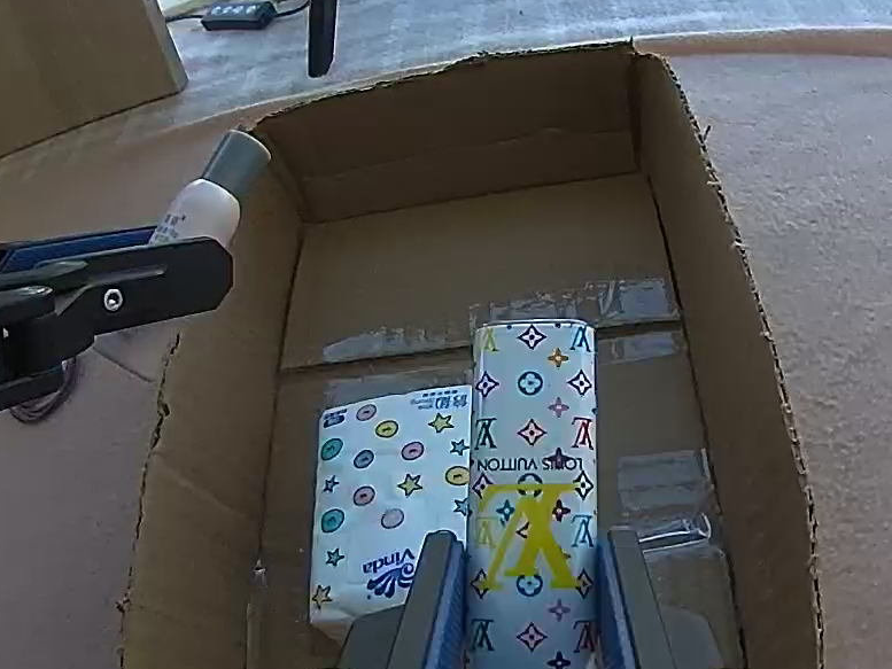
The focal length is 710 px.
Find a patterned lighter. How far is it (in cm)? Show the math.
Position in the image: (534, 536)
Edges: (469, 544), (595, 546)
Size in pixels = √((595 - 469)² + (546 - 544)²) = 126 px
Real size ≈ 2.1 cm
Depth = focal length × real size / size in pixels = 710 × 2.1 / 126 = 11.8 cm
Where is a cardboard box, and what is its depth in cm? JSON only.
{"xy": [540, 184], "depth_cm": 29.2}
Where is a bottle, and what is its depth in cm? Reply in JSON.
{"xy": [209, 209], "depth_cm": 16.9}
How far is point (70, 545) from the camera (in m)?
0.244
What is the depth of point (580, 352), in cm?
12.7
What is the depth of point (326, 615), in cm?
18.0
